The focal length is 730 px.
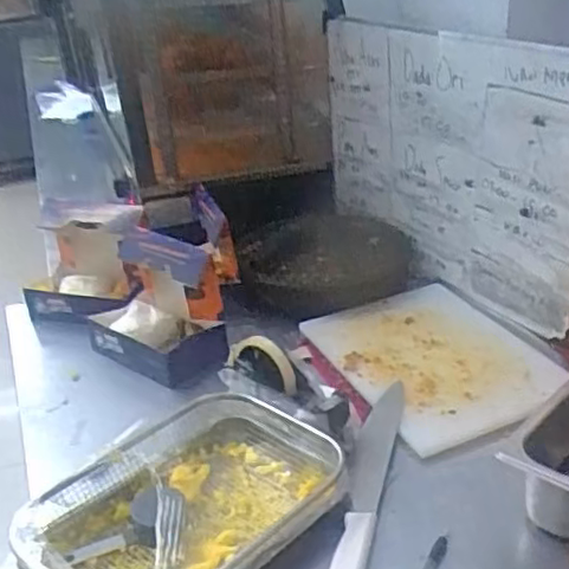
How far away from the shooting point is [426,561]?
0.67 m

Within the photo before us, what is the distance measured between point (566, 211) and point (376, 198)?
42.6 cm

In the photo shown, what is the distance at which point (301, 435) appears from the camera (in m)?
0.79

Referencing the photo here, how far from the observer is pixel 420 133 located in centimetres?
114.9

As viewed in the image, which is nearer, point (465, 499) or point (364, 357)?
point (465, 499)

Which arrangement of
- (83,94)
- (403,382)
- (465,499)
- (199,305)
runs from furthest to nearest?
(83,94) → (199,305) → (403,382) → (465,499)

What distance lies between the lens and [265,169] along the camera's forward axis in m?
1.44

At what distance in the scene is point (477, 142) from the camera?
3.429 feet

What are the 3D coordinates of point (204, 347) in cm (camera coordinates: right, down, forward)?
(-10.7, 8.6, 99.6)

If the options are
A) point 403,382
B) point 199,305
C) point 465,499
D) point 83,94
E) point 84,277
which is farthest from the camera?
point 83,94

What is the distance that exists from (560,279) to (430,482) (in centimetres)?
37.3

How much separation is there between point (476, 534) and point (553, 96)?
55.5 cm

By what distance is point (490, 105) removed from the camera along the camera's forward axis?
1.00 metres

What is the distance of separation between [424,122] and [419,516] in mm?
637

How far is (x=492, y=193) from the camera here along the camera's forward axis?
1045 mm

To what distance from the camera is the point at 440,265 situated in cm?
119.3

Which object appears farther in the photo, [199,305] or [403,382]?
[199,305]

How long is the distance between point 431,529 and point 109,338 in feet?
1.76

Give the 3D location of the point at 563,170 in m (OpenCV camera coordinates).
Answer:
(0.369, -0.151, 0.939)

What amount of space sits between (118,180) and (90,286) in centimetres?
58.0

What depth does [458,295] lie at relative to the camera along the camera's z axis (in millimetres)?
1141

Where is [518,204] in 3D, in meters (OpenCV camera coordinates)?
(0.329, -0.113, 1.000)

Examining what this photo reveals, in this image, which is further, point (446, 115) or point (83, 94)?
point (83, 94)
